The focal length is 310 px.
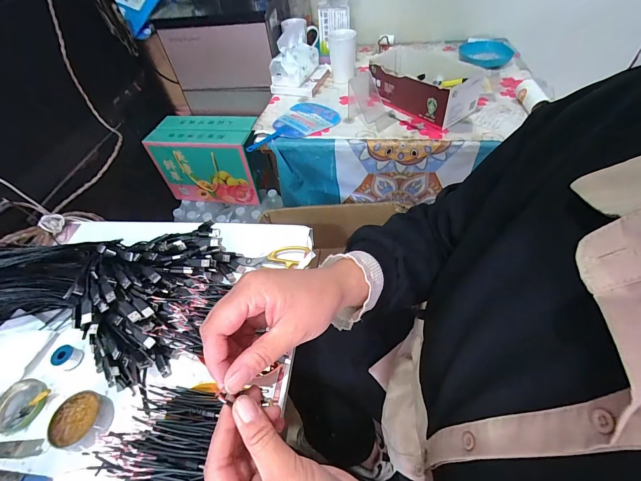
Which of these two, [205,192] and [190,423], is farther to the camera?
[205,192]

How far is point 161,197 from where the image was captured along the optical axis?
101.6 centimetres

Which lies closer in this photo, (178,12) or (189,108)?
(178,12)

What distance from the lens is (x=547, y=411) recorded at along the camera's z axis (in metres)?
0.191

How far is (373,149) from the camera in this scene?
0.713m

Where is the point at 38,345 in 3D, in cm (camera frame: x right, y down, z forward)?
(-42.7, 15.9, 46.2)

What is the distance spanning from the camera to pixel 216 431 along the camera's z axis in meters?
0.204

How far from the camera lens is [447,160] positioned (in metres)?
0.707

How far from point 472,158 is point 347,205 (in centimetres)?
32.4

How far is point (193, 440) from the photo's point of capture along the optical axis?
0.334m

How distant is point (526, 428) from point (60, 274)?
614 millimetres

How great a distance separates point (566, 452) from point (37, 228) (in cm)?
83.1

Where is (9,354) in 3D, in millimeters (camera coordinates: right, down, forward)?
(-453, 166, 445)

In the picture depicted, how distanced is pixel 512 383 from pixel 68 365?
1.849 feet

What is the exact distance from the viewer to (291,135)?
742mm

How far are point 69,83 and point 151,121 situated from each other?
9.70 inches

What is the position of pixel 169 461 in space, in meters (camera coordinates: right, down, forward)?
(-0.158, 0.230, 0.318)

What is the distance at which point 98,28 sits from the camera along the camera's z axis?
0.736m

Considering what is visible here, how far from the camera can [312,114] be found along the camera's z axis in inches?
31.36

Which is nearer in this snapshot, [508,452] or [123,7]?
[508,452]

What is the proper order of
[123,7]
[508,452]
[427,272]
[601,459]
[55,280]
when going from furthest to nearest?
[123,7] > [55,280] > [427,272] > [508,452] > [601,459]

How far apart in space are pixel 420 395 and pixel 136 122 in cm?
100.7

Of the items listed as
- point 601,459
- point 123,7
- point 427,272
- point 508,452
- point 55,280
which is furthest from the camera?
point 123,7
